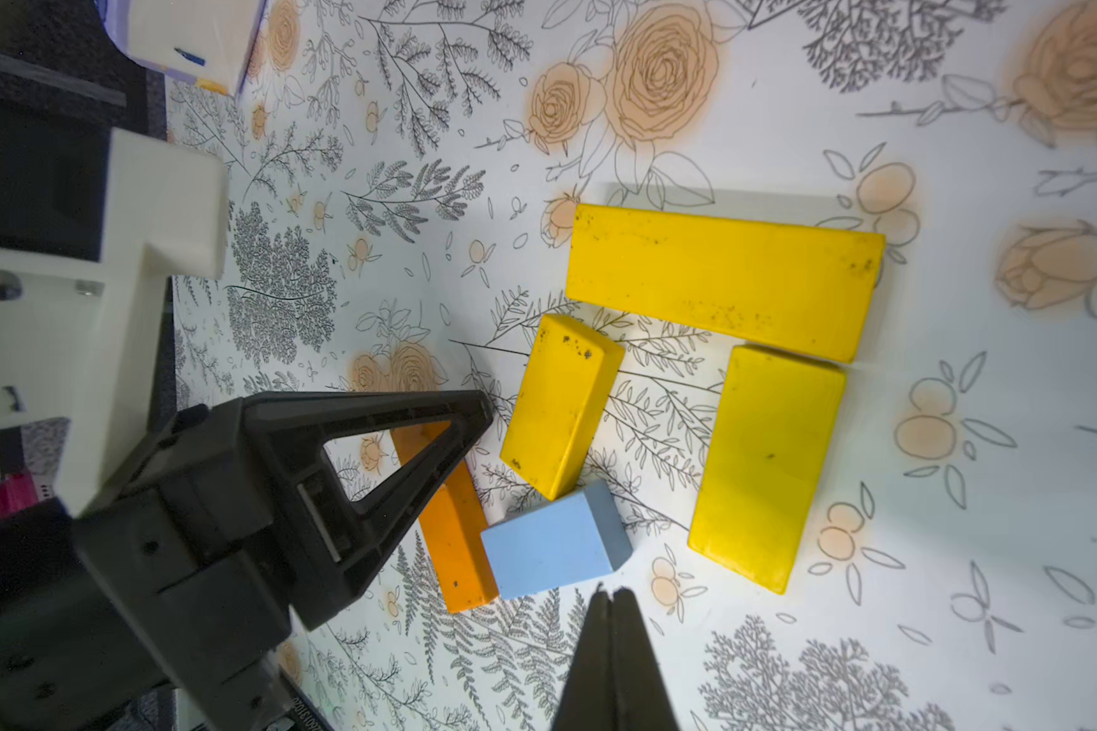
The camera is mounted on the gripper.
the light blue block at (554,541) vs the long yellow block at (724,282) closest	The long yellow block
the straight yellow block at (766,467) real-world length	60 mm
the tilted yellow block at (557,403) z-depth	155 mm
the straight yellow block at (766,467)/the orange block at (451,533) closer to camera	The straight yellow block
